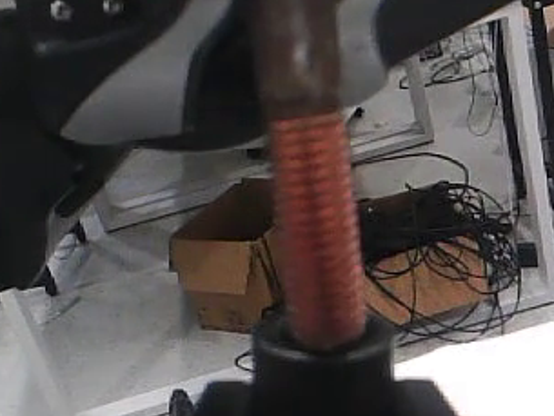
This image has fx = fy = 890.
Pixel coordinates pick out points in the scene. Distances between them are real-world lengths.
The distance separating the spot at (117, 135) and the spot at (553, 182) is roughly 2.12 m.
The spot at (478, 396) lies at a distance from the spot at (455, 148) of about 2.24 m.
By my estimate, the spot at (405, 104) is 3.30 m from the camera.
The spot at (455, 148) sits 2.87 m from the camera.
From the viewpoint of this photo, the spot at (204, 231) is 2.31 m away.
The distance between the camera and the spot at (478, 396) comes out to 0.69 m.
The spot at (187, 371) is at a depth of 2.18 m.
